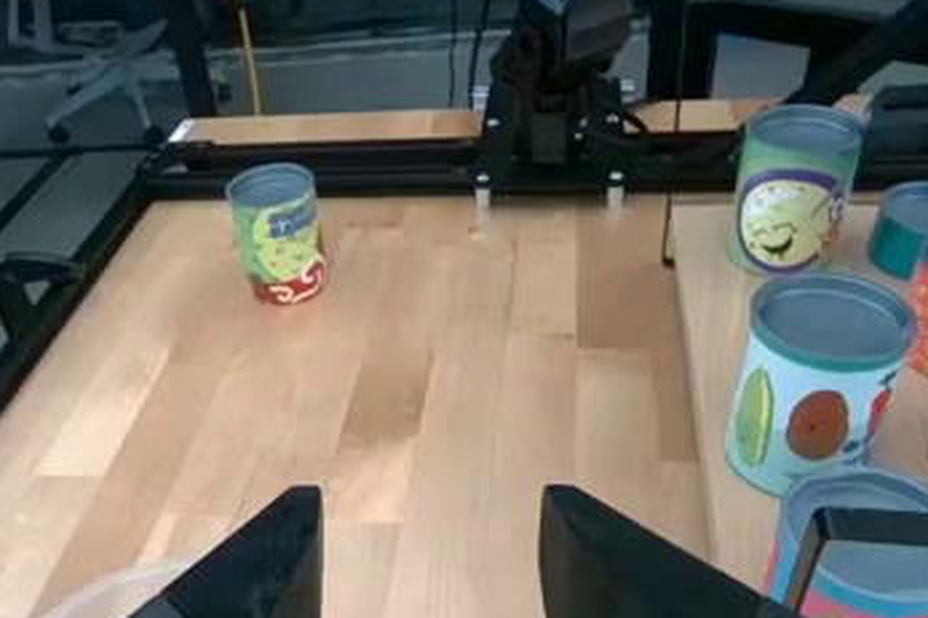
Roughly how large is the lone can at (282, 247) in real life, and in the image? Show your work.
Real size ≈ 10.3 cm
Endpoints: (266, 164), (293, 303)
Size in the image = √((293 - 266)² + (303 - 164)²) = 142 px
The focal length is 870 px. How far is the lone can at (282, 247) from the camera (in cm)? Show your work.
Distance from the camera = focal length × real size / size in the image = 870 × 10.3 / 142 = 63.1 cm
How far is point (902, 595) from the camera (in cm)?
29.3
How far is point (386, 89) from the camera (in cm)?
308.3
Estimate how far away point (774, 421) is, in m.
0.381
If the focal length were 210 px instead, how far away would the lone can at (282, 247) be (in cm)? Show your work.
Distance from the camera = focal length × real size / size in the image = 210 × 10.3 / 142 = 15.2 cm
